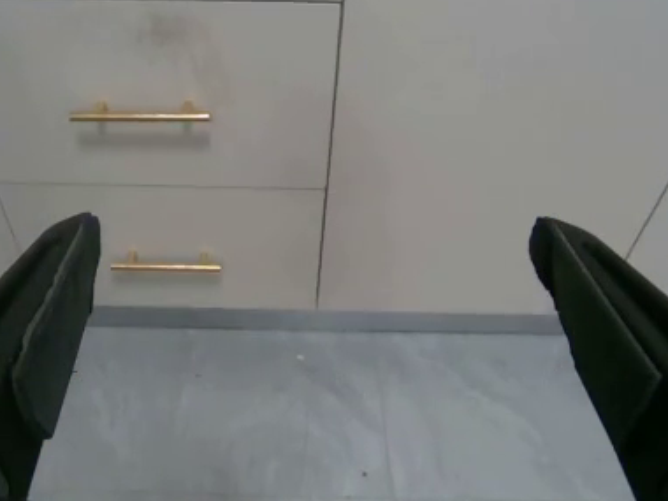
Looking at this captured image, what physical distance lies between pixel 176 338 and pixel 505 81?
62.7 cm

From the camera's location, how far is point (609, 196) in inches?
30.67

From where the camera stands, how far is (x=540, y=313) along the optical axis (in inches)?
37.73

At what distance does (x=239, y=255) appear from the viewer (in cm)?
80.6

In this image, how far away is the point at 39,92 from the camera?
602 millimetres

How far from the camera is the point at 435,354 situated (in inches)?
37.66

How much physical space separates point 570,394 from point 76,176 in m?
0.793

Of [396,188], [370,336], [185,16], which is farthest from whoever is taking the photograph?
[370,336]

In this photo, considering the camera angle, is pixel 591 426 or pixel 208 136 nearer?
pixel 208 136

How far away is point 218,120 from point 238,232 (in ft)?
0.586

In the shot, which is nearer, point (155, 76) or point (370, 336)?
point (155, 76)

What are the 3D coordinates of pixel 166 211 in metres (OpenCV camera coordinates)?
(-0.222, -0.051, 0.737)

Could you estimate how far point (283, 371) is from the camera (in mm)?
907

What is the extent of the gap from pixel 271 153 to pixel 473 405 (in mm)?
500

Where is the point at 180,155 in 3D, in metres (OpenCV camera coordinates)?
(-0.187, -0.115, 0.678)

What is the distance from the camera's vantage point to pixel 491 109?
2.208 ft

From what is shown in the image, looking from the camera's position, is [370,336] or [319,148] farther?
[370,336]

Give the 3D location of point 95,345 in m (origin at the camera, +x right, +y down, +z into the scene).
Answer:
(-0.395, 0.157, 0.915)

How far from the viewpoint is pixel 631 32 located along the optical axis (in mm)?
621

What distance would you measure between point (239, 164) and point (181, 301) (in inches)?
11.05

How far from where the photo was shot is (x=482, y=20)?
23.48 inches

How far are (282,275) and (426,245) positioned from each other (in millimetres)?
210

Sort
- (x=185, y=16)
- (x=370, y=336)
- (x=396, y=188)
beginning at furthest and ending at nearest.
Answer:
(x=370, y=336), (x=396, y=188), (x=185, y=16)
